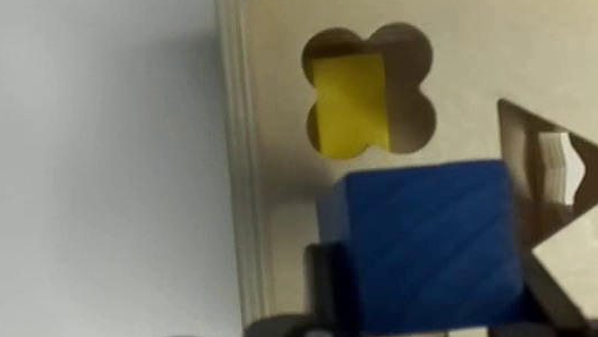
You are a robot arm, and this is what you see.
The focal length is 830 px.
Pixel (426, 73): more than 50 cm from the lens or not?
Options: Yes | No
No
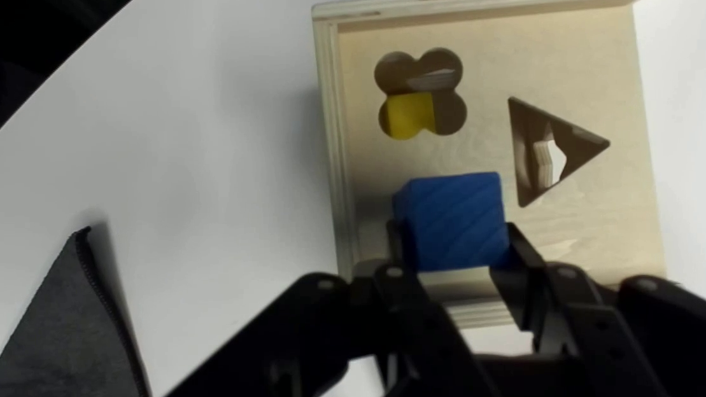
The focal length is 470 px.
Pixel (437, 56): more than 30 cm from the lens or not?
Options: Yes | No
No
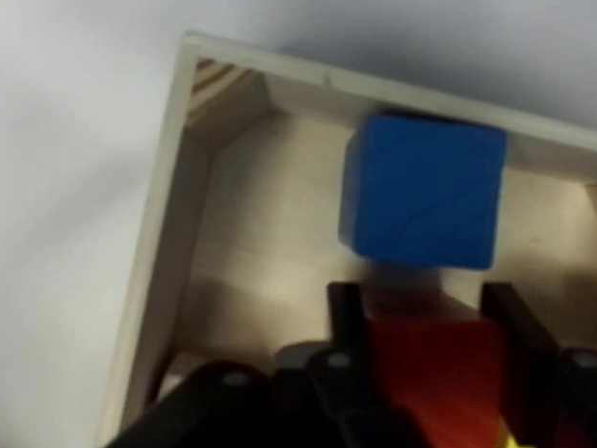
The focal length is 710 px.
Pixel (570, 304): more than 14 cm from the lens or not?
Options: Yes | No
Yes
